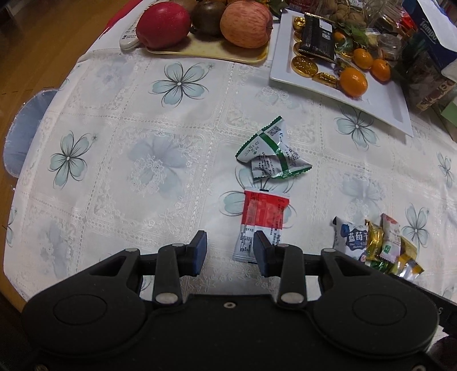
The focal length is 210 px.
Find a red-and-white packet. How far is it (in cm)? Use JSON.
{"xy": [264, 207], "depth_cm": 20.9}
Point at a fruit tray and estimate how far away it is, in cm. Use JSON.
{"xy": [205, 46], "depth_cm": 27.8}
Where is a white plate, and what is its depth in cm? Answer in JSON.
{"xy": [383, 101], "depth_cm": 27.5}
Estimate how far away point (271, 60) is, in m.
0.28
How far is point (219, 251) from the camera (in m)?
0.21
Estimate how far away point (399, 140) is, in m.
0.26
